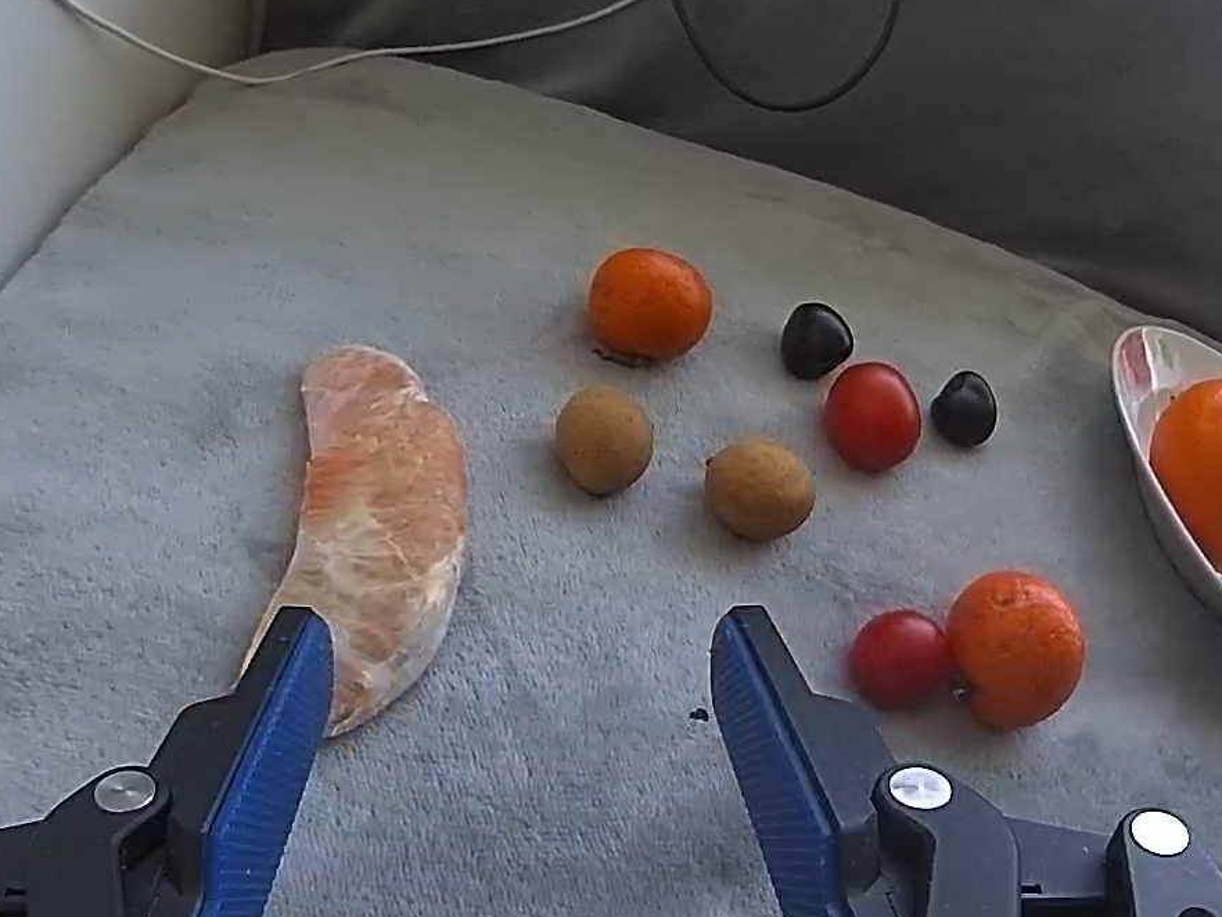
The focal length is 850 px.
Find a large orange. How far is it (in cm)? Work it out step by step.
Position in the image: (650, 305)
Endpoints: (588, 304), (712, 304)
Apparent span = 712 - 588 = 124 px
Actual span ≈ 3.7 cm
Distance from the camera = focal length * actual span / apparent span = 850 * 3.7 / 124 = 25.4 cm
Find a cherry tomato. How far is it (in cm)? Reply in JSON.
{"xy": [897, 661], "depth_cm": 18.2}
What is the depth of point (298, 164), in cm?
28.9
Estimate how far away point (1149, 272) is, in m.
0.38
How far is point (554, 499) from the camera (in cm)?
21.1
